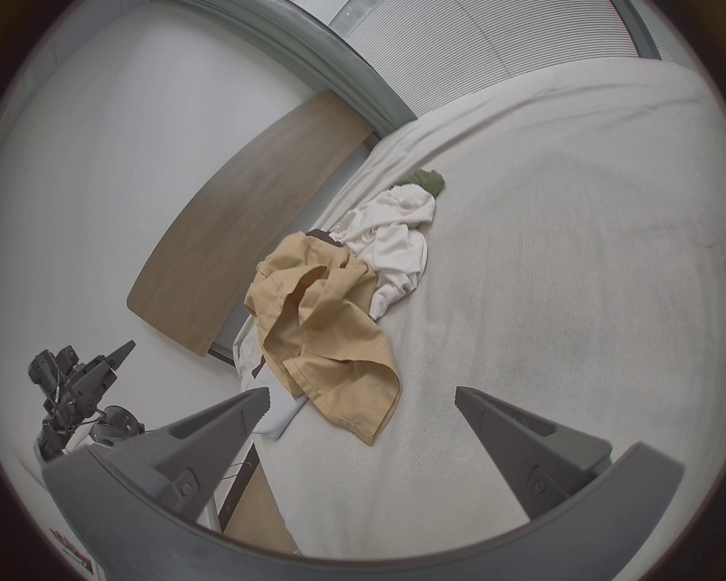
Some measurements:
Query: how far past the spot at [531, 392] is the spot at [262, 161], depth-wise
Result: Estimated 0.622 m.
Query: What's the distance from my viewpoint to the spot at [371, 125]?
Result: 1.018 m, roughly.
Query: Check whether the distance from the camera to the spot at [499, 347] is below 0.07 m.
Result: no
